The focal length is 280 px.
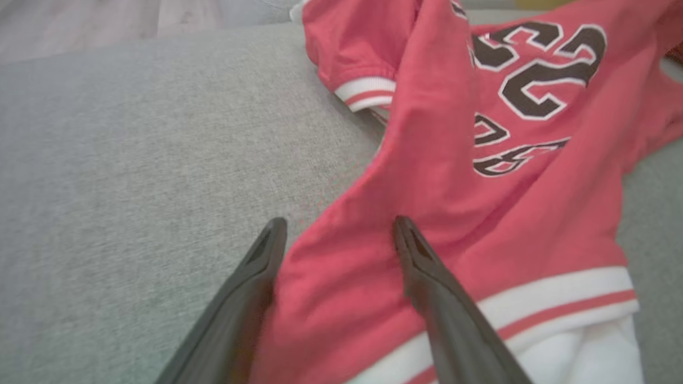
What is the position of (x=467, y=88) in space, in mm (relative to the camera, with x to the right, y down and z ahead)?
(52, -43, 114)

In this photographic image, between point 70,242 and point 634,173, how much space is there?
292 millimetres

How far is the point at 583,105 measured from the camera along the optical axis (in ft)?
0.523

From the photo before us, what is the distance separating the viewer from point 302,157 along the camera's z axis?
14.3 centimetres

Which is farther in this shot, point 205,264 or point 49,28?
point 49,28

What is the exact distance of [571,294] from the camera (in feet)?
0.291

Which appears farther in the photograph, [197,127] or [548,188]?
[197,127]

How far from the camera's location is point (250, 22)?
44.7 centimetres

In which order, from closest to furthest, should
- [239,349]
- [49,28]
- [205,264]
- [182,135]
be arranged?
[239,349]
[205,264]
[182,135]
[49,28]

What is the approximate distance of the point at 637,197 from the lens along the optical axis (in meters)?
0.146

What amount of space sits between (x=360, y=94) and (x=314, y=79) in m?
0.061

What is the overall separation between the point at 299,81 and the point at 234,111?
0.164 ft

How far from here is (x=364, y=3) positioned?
0.142 m

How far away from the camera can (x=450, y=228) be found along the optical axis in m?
0.102

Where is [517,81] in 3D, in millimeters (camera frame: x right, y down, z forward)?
(109, -69, 172)

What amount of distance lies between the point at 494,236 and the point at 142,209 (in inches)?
5.67

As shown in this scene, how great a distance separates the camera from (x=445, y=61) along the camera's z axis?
0.113m

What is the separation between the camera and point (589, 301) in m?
0.087

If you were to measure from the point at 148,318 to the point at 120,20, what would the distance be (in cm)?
154.0

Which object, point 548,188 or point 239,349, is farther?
point 548,188

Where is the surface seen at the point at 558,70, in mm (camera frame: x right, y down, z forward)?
(134, -76, 169)

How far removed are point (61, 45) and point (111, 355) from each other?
142.5 centimetres

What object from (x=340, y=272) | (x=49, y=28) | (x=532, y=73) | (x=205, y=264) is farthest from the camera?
(x=49, y=28)
